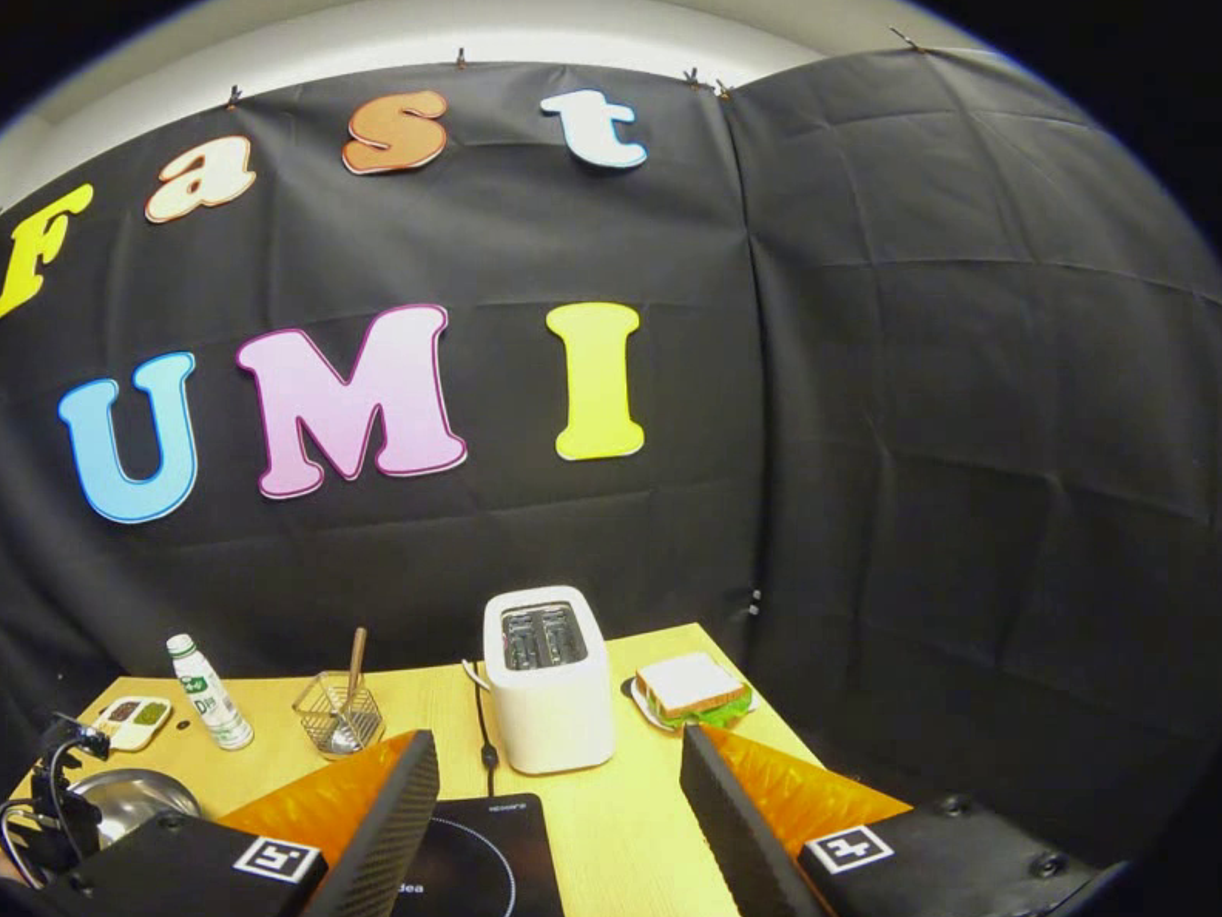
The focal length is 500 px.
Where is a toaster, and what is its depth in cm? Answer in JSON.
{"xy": [548, 678], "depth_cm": 45.4}
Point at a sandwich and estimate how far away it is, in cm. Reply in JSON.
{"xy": [693, 690], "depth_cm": 54.3}
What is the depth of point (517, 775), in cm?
49.9
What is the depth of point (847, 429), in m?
0.823
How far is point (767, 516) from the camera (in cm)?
105.1
